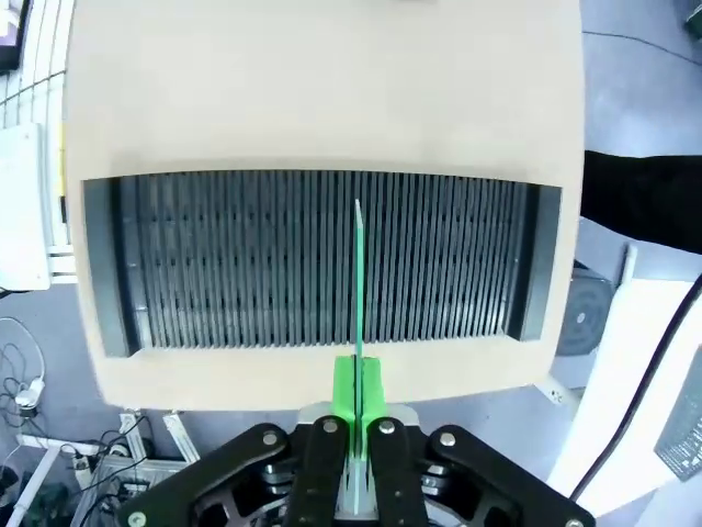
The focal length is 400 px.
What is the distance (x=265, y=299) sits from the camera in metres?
0.38

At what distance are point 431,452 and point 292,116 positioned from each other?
1.089 ft

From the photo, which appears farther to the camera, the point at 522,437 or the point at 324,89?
the point at 522,437

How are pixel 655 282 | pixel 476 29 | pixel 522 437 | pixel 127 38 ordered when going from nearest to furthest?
pixel 127 38
pixel 476 29
pixel 655 282
pixel 522 437

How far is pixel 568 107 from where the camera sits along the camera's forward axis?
0.40m

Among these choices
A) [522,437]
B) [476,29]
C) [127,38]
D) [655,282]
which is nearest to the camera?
[127,38]

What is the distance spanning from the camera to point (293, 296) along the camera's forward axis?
38.4cm

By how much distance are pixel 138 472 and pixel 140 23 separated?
1.56 metres

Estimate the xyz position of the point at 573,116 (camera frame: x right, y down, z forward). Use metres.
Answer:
(0.273, -0.193, 0.400)

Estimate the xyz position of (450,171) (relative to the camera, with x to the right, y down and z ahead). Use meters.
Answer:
(0.106, -0.108, 0.397)

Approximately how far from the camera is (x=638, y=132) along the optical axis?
1.37 m

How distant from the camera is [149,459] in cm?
132.0

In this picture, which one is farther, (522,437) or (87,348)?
(522,437)

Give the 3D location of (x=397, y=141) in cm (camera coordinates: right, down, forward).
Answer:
(4.8, -13.4, 37.9)

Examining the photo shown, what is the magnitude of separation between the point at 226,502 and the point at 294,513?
0.03 m

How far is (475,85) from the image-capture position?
37.4 cm

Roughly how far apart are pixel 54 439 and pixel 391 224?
188.8cm

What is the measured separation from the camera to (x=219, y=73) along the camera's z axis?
1.087ft

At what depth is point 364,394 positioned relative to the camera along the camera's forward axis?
0.14 m

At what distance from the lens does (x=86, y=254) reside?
354mm

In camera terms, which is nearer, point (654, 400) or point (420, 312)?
point (420, 312)

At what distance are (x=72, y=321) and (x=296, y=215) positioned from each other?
4.427 ft

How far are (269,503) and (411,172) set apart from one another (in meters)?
0.35
